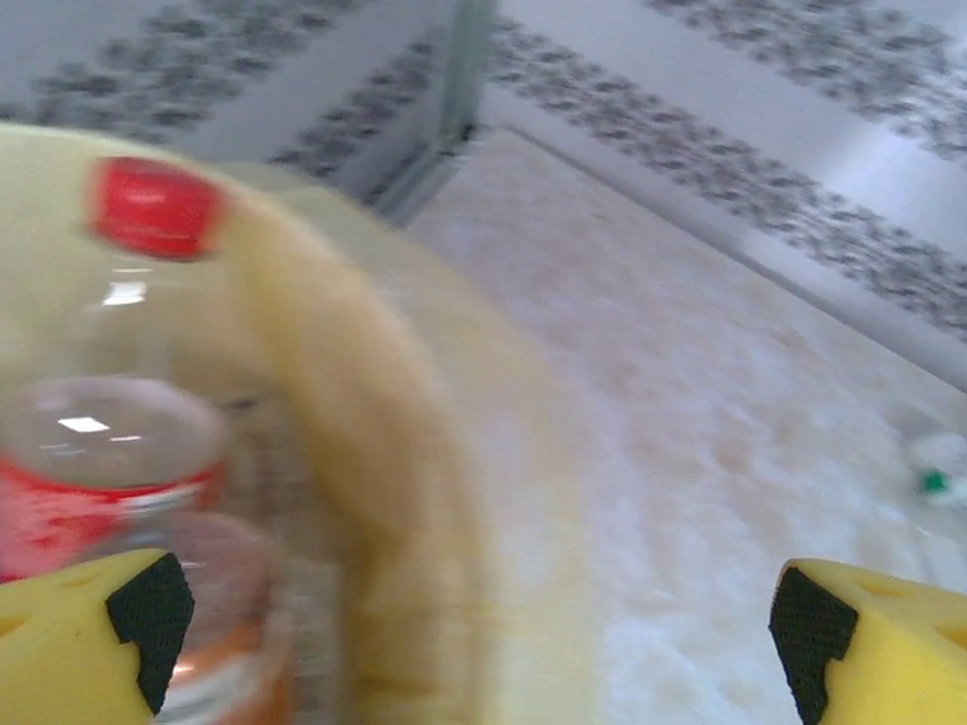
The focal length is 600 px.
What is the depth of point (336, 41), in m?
0.419
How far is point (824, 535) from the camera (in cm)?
47.2
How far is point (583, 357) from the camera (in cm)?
51.3
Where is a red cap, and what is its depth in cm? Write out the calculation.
Location: (156, 210)
Edges: (138, 252), (167, 164)
Size in the image = sqrt((167 - 138)^2 + (252 - 164)^2) = 93 px
True size ≈ 2.6 cm
Depth = focal length * true size / size in the image = 600 * 2.6 / 93 = 16.8 cm
